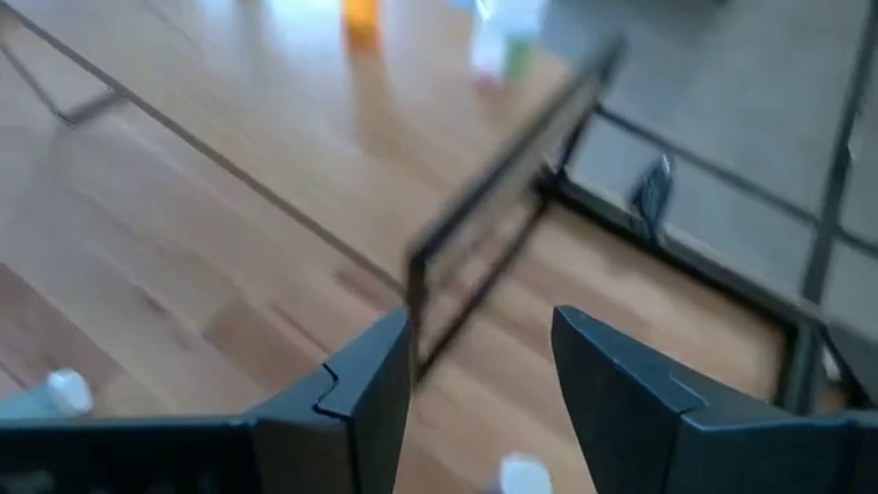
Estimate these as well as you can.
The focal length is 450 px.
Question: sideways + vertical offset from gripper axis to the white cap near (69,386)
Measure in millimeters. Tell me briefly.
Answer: You'd move 243 mm to the left and 118 mm down.

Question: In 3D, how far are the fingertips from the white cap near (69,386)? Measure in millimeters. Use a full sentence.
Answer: The Euclidean distance from the gripper fingertips to the white cap near (69,386) is 299 mm.

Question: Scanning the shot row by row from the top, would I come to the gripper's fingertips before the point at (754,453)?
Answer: Yes.

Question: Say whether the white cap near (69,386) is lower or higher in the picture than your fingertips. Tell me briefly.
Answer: The white cap near (69,386) is lower in the picture.

